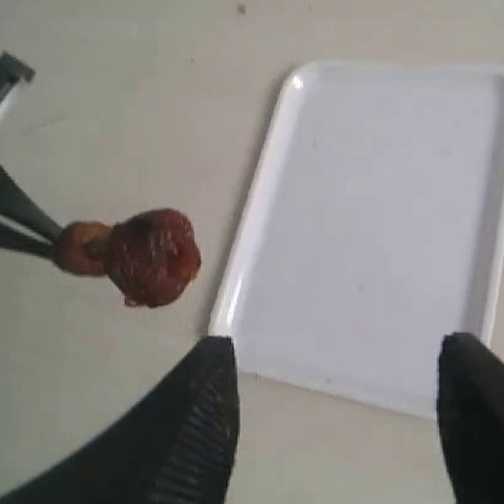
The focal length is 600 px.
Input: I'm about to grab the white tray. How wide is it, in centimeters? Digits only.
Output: 19.7
